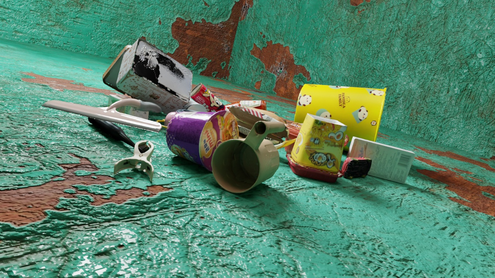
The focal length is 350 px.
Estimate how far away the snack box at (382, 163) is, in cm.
90.4
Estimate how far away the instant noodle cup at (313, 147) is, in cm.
77.5
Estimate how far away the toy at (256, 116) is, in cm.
108.3
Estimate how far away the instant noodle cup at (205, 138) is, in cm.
64.9
